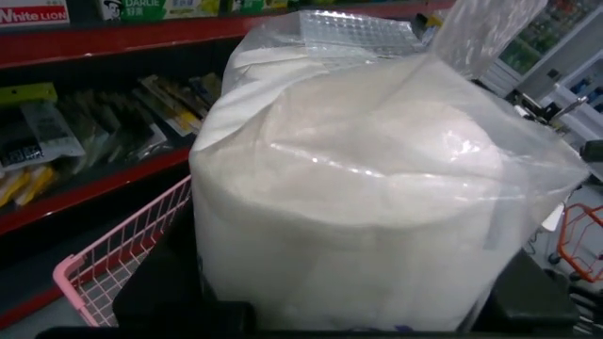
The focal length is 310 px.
The distance between the lens and the point at column 76, row 193 is 29.9 in.
Comparing how far the point at column 181, row 31 and the point at column 71, row 94 are from the camera, the nearer is the point at column 181, row 31.
Relative to the camera, the point at column 140, row 92 sits at a depth of 37.3 in.
The estimated depth of the point at column 35, row 274 from the camera is 37.2 in.
Relative to the camera, the point at column 110, row 184 sits at a depth of 32.0 in.
The photo places the point at column 25, row 282 at a depth of 36.5 in.
